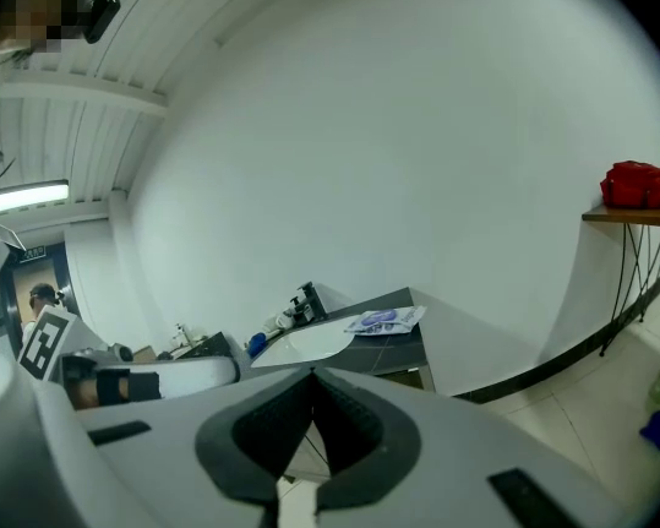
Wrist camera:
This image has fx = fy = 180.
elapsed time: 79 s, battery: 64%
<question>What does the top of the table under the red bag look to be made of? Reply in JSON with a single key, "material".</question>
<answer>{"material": "wood"}</answer>
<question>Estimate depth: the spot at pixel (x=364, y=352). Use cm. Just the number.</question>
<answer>41.2</answer>
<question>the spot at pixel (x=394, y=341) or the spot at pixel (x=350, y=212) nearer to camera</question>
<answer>spot at pixel (x=394, y=341)</answer>
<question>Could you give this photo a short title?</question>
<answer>Gripper facing a washbasin counter</answer>
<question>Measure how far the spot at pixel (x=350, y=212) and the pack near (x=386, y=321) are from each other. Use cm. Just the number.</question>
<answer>47.0</answer>
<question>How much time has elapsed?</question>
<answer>79 s</answer>
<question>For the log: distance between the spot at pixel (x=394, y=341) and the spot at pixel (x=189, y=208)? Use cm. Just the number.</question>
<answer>146.0</answer>
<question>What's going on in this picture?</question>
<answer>A gripper with dark jaws points toward a dark counter with a white basin against a plain pale wall, with a red bag on a table to the right and a person in the background at left.</answer>
